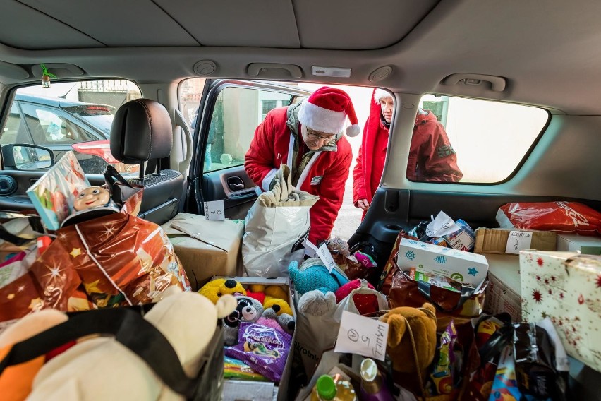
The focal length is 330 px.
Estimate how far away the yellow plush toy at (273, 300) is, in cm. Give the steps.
Opposite edges: (247, 293), (287, 296)
Actual span: about 20.9 cm
Apparent span = sqrt((287 - 247)^2 + (296 - 293)^2) = 40 px
Depth = focal length * actual span / apparent span = 330 * 20.9 / 40 = 172.4 cm
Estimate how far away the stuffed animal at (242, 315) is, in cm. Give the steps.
Opposite edges: (252, 297), (227, 346)
Actual span: about 22.8 cm
Apparent span = sqrt((252 - 227)^2 + (346 - 297)^2) = 55 px
Depth = focal length * actual span / apparent span = 330 * 22.8 / 55 = 136.8 cm
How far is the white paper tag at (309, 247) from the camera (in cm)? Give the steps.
Opposite edges: (309, 241), (309, 257)
Actual span: about 9.3 cm
Apparent span = 257 - 241 = 16 px
Depth = focal length * actual span / apparent span = 330 * 9.3 / 16 = 191.8 cm
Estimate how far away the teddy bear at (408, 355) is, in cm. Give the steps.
Opposite edges: (407, 306), (421, 396)
Actual span: about 27.5 cm
Apparent span = sqrt((421 - 407)^2 + (396 - 306)^2) = 91 px
Depth = focal length * actual span / apparent span = 330 * 27.5 / 91 = 99.7 cm
